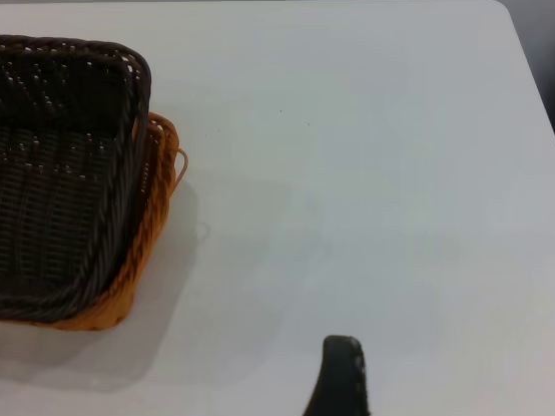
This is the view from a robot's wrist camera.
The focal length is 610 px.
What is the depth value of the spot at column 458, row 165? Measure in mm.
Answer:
608
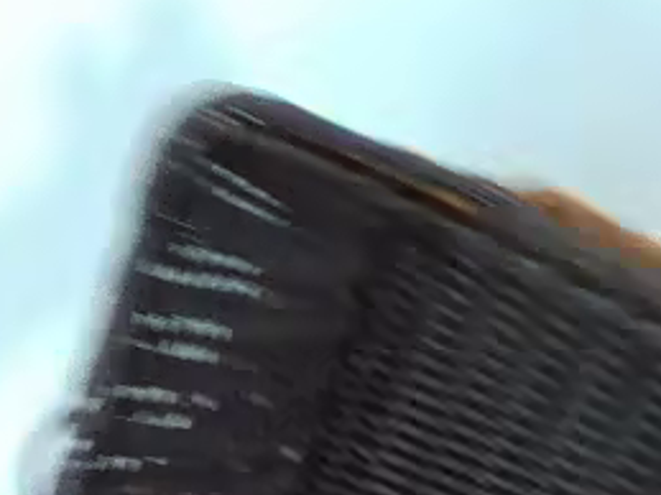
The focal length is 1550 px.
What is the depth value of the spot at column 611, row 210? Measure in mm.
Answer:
591
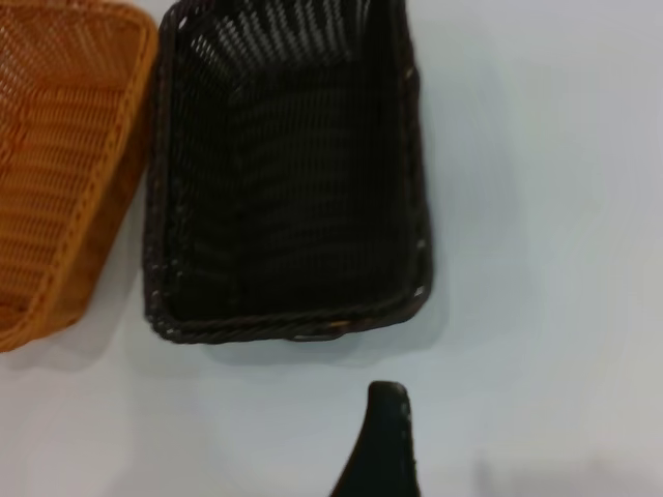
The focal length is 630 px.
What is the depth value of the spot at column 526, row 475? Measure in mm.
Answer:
444
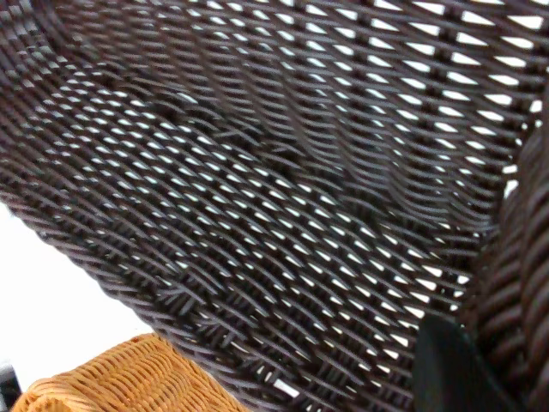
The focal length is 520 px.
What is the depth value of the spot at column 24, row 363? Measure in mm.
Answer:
968
